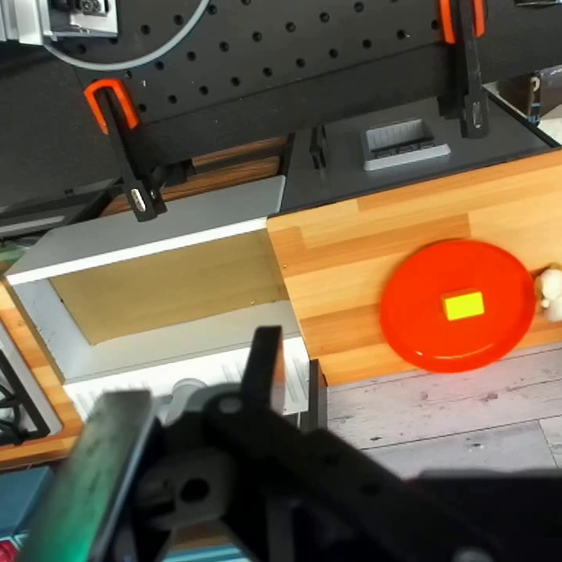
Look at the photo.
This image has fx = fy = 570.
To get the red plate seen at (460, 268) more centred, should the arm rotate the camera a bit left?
no
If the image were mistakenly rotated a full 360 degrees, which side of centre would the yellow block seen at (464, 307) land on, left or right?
right
